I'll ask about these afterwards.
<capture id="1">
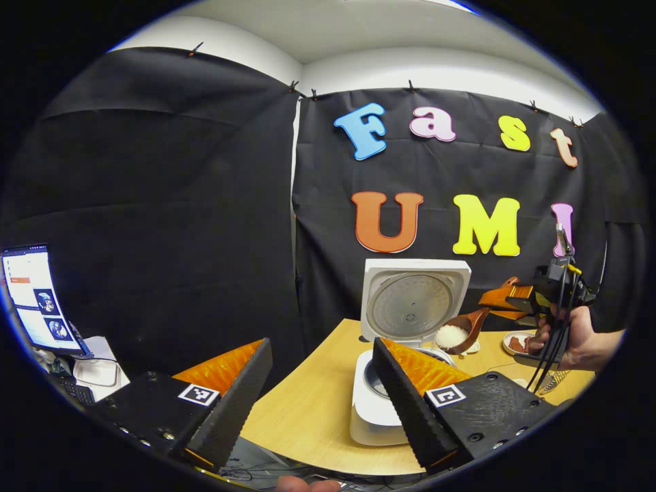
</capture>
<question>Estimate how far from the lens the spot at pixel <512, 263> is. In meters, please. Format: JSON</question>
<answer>{"result_m": 0.714}</answer>
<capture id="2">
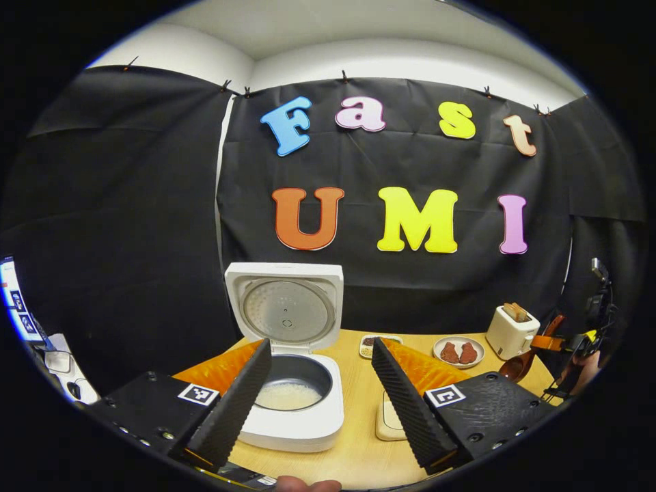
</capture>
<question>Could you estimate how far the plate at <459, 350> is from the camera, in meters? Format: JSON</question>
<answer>{"result_m": 0.537}</answer>
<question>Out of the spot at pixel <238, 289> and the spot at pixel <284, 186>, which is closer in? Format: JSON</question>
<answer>{"result": "spot at pixel <238, 289>"}</answer>
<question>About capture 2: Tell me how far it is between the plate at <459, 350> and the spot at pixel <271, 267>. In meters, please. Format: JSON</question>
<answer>{"result_m": 0.649}</answer>
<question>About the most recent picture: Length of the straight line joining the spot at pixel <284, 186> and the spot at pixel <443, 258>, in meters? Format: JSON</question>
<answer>{"result_m": 0.753}</answer>
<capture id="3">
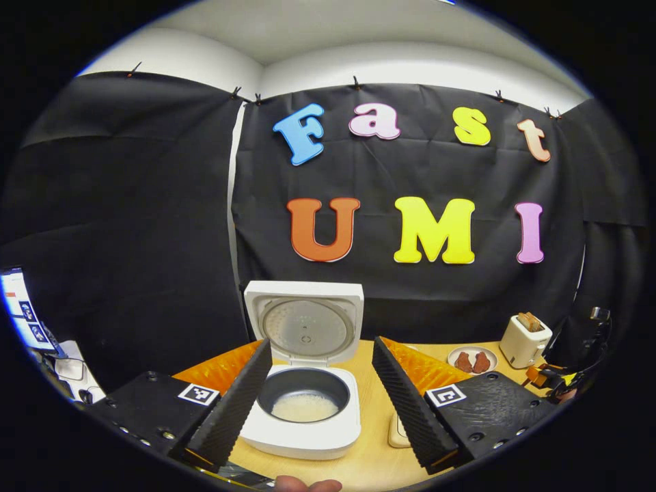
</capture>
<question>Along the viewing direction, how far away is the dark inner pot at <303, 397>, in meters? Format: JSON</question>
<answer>{"result_m": 0.392}</answer>
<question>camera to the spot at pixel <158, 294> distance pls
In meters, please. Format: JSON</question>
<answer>{"result_m": 0.647}</answer>
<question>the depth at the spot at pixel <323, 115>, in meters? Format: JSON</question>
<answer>{"result_m": 0.846}</answer>
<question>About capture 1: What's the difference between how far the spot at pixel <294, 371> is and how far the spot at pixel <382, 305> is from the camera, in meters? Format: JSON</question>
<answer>{"result_m": 0.081}</answer>
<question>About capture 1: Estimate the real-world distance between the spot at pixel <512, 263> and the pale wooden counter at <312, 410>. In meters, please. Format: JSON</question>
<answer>{"result_m": 0.993}</answer>
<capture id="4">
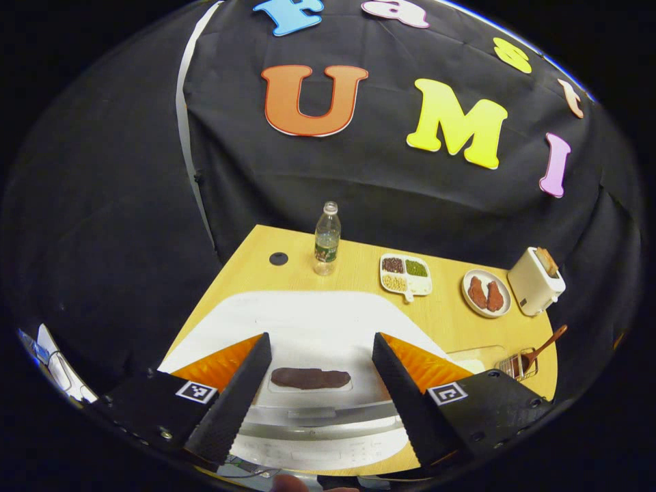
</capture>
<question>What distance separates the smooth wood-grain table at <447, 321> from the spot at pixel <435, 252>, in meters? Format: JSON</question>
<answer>{"result_m": 0.404}</answer>
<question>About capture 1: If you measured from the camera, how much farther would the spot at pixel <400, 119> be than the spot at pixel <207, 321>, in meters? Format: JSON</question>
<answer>{"result_m": 0.150}</answer>
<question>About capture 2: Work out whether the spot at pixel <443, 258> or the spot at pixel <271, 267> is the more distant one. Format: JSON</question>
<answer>{"result": "spot at pixel <443, 258>"}</answer>
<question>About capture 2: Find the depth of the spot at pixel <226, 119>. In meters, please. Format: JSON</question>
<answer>{"result_m": 0.870}</answer>
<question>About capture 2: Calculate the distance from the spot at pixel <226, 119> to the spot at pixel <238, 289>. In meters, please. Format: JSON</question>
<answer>{"result_m": 1.036}</answer>
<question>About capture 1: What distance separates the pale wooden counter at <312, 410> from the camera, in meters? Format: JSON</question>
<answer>{"result_m": 0.355}</answer>
